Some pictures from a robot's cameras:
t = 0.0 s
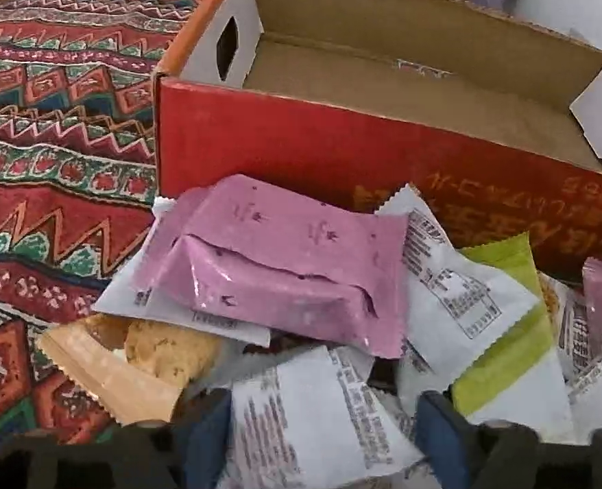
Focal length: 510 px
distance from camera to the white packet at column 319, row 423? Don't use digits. thirteen centimetres
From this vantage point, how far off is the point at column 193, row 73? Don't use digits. twenty-two centimetres
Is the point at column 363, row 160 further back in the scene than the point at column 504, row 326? yes
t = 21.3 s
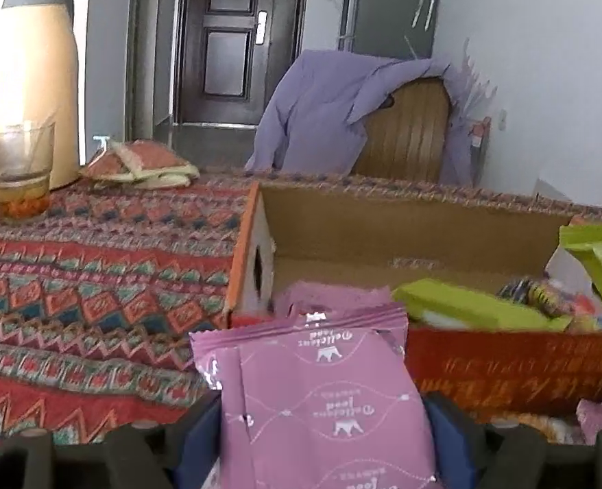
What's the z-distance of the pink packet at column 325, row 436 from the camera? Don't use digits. thirteen centimetres
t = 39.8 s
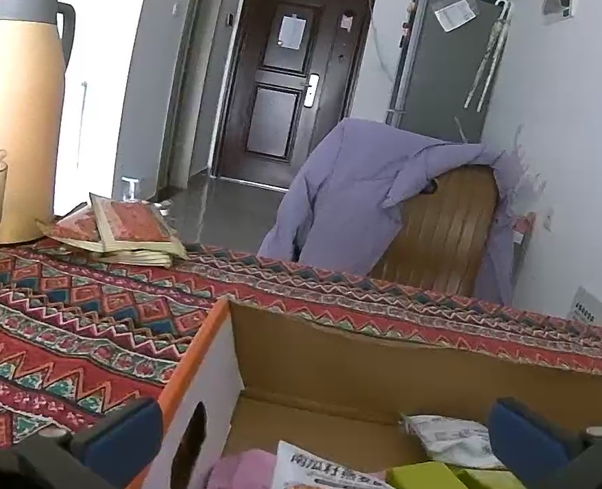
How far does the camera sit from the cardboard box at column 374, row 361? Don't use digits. thirty-three centimetres
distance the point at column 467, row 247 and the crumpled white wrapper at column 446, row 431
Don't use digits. ninety centimetres
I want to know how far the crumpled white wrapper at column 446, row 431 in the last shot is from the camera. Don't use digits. twenty-nine centimetres
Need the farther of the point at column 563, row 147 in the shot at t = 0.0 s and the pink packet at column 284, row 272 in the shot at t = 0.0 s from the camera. the point at column 563, row 147 in the shot at t = 0.0 s
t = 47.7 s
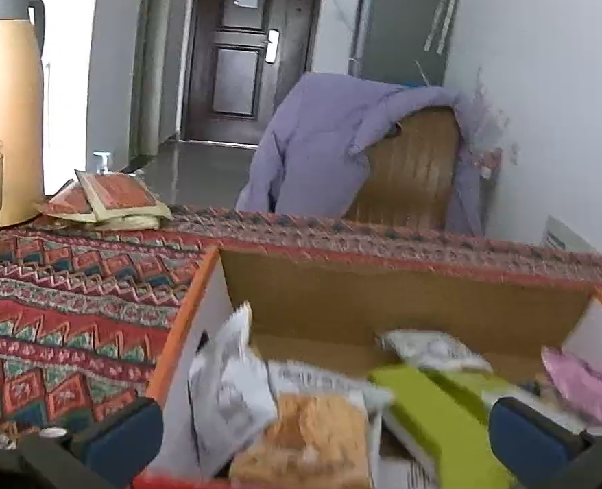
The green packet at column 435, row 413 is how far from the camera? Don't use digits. twenty-seven centimetres
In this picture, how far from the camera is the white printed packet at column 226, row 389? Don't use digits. twenty-four centimetres
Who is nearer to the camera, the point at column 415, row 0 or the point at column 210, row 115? the point at column 415, row 0
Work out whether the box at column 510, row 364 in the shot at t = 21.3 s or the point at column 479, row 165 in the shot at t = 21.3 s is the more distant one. the point at column 479, row 165 in the shot at t = 21.3 s
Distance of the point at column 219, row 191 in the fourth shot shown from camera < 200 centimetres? no
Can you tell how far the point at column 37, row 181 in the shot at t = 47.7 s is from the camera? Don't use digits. fifty-seven centimetres
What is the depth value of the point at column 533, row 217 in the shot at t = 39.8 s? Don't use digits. one hundred ninety-five centimetres
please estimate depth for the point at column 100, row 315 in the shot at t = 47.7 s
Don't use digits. thirty-nine centimetres
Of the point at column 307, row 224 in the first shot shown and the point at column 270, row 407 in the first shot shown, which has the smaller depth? the point at column 270, row 407 in the first shot shown
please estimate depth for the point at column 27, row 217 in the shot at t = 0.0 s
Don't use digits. twenty-two centimetres
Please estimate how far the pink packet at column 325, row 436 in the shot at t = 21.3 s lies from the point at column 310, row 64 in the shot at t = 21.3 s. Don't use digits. one hundred twenty-five centimetres
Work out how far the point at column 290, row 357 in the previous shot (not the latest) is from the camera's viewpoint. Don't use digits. thirty-three centimetres
